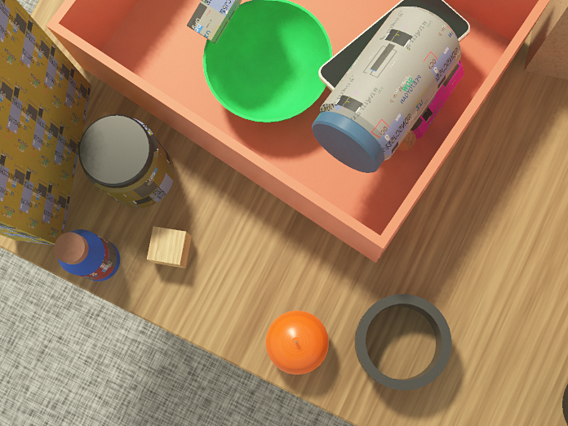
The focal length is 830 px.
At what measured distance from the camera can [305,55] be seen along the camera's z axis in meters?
0.920

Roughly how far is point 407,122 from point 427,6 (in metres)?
0.171

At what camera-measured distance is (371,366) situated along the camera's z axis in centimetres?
82.5

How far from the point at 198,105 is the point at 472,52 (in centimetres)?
31.0

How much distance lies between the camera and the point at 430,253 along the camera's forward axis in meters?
0.889

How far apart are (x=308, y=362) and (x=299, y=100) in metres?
0.285

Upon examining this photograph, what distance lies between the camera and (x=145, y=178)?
823 mm

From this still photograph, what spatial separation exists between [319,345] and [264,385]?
0.670m

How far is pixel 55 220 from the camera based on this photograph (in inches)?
34.84

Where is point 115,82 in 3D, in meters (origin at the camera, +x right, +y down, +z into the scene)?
(-0.179, -0.139, 0.882)

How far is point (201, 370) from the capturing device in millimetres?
1481

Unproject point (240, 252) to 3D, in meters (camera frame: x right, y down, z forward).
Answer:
(-0.047, 0.043, 0.900)

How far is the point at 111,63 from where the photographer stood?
0.818 meters

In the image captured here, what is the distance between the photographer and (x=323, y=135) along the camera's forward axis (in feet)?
2.545

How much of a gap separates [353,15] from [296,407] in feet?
2.538

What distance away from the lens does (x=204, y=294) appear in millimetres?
895

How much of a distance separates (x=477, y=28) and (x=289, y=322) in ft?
1.288

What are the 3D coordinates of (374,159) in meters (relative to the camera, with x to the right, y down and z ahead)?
(0.083, -0.049, 0.752)
